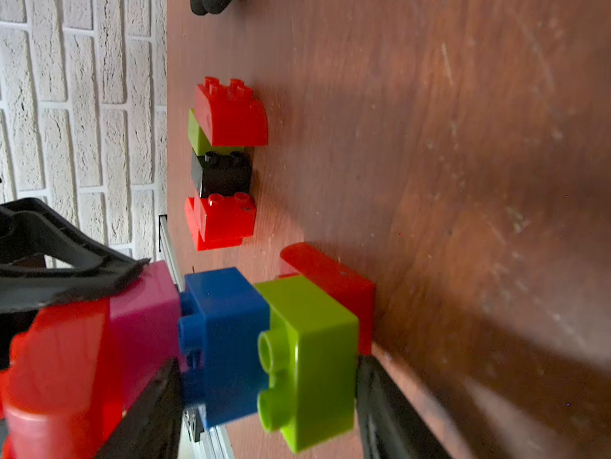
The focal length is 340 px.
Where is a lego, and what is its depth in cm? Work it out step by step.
Location: (225, 308)
Edge pixels: (180, 348), (255, 348)
Apparent span = 255 - 180 = 75 px
Actual span: about 2.1 cm
Distance = focal length * actual span / apparent span = 340 * 2.1 / 75 = 9.5 cm
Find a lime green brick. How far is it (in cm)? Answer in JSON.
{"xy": [308, 343], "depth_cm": 8.7}
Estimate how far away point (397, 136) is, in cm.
9.5
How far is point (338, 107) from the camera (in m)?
0.119
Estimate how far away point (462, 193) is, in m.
0.078
